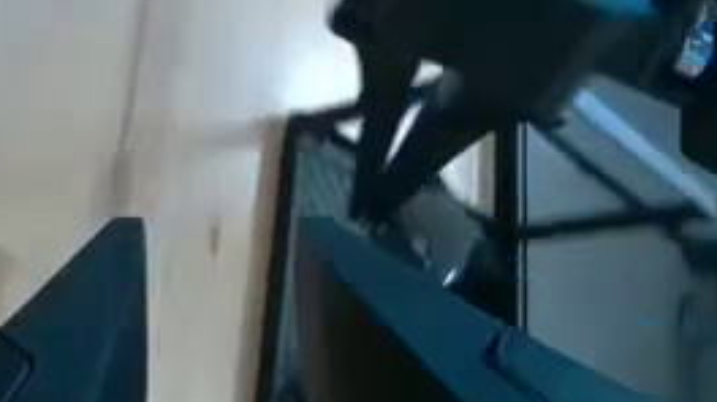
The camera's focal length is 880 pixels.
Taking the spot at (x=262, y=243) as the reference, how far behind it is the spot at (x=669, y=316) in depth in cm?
Approx. 279.8 cm
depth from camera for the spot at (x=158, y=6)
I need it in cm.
Approx. 45.7 cm
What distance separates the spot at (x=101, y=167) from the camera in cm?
Approx. 41.3 cm
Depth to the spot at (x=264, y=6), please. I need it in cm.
Approx. 52.8 cm
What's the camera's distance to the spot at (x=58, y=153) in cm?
Approx. 39.4 cm
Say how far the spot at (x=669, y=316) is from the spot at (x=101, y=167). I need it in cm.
Approx. 311.8 cm
